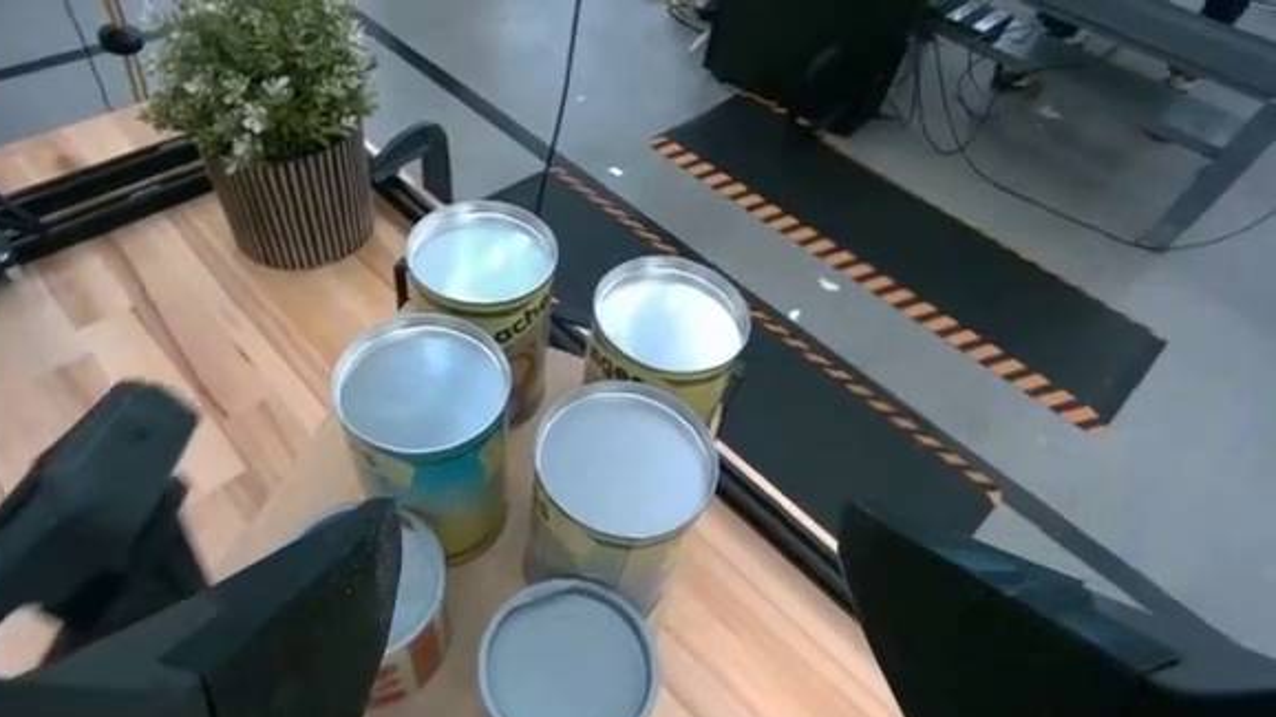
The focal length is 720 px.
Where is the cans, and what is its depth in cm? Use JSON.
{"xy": [625, 475], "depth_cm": 26.1}
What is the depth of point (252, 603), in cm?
7.1
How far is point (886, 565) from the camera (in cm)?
9.4
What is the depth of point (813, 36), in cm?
233.0
